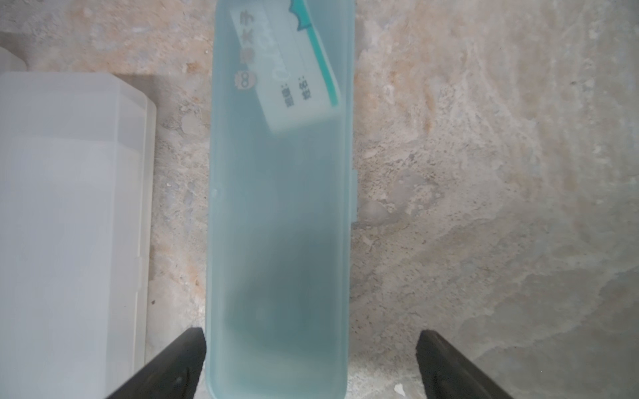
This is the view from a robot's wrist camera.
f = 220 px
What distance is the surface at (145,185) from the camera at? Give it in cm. 13.9 cm
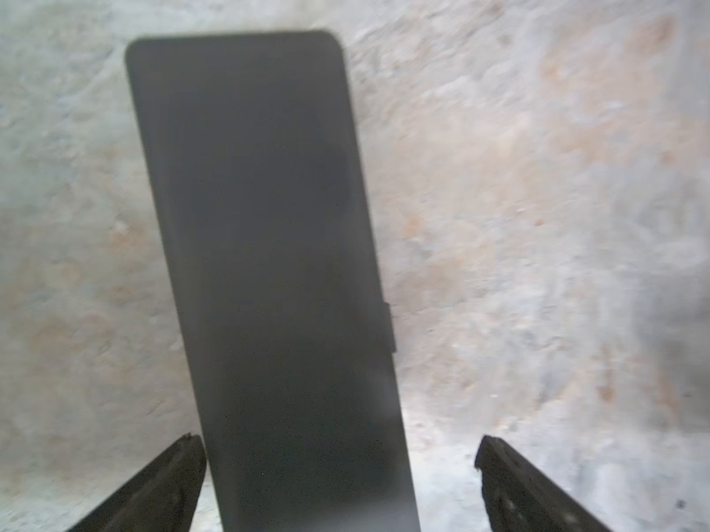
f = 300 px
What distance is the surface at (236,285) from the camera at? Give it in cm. 10.5 cm
